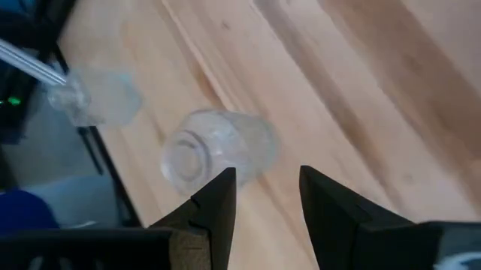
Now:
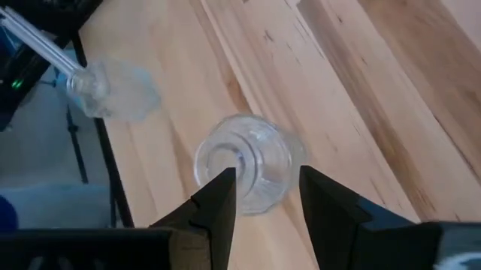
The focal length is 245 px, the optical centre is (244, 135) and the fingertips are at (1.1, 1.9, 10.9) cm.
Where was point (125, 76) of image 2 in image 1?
[104, 83]
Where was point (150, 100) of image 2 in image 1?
[133, 102]
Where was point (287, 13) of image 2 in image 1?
[239, 0]
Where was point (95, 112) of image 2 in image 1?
[82, 122]
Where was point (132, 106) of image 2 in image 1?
[116, 110]
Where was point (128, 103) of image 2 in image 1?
[111, 108]
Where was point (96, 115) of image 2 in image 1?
[83, 125]
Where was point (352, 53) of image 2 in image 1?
[302, 35]
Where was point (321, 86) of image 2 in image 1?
[280, 70]
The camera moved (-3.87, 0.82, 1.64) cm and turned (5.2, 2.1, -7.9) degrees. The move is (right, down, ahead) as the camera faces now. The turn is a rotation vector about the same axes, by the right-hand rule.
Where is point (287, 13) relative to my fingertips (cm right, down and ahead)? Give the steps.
Match in image 1: (239, 0)
Lens distortion: small
Corrected for the turn = (239, 0) rotated by (-5.2, -2.1, 7.9) degrees = (247, 28)
Shift in x = 247 - 287 = -40 px
Pixels from centre = 247 - 244 = 3 px
Depth = (focal length * move right - pixels from centre * move ahead) / shift = (245 * (-3.87) - 3 * 1.64) / (-40) = (-948.15 - 4.92) / (-40) = -953.07 / (-40) = 23.8 cm
Right of the camera = (x - centre x) * depth / focal length = (287 - 244) * 23.8 / 245 = 4.2 cm
Down from the camera = (y - centre y) * depth / focal length = (13 - 135) * 23.8 / 245 = -11.9 cm
Offset = (right, down, depth) - fingertips = (4.2, -11.9, 23.8) - (1.1, 1.9, 10.9) = (3.1, -13.8, 12.9) cm
If I closed now, would that point be between the fingertips? no
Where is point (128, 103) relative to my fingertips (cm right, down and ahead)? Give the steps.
Match in image 1: (111, 108)
Lens distortion: small
Corrected for the turn = (111, 108) rotated by (-5.2, -2.1, 7.9) degrees = (104, 111)
Shift in x = 104 - 128 = -24 px
Pixels from centre = 104 - 244 = -140 px
Depth = (focal length * move right - pixels from centre * move ahead) / shift = (245 * (-3.87) - (-140) * 1.64) / (-24) = (-948.15 - (-229.6)) / (-24) = -718.55 / (-24) = 29.9 cm
Right of the camera: about -14.3 cm
Down from the camera: about -4.0 cm
Offset = (right, down, depth) - fingertips = (-14.3, -4.0, 29.9) - (1.1, 1.9, 10.9) = (-15.4, -5.9, 19.0) cm
If I closed now, would that point be between the fingertips? no
